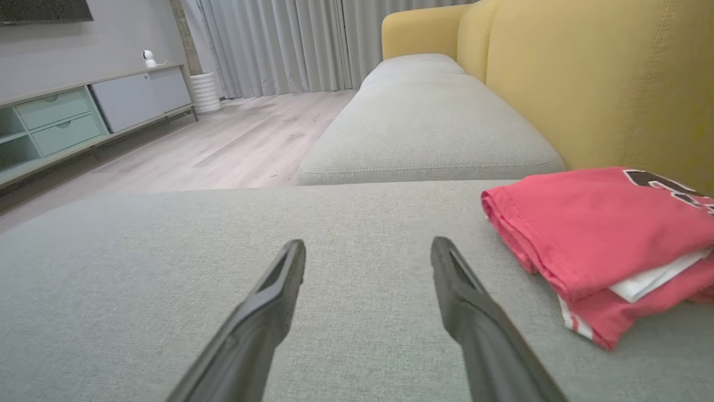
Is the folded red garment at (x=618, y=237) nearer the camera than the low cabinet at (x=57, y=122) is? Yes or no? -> Yes.
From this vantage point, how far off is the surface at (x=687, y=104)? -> It's roughly 0.439 metres from the lens.
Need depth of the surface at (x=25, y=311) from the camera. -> Somewhere near 0.289 metres.
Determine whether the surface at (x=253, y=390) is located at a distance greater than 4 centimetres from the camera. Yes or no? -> Yes.
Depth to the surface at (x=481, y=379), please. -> It's about 0.065 metres away.
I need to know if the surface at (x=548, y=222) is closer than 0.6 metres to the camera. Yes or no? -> Yes.
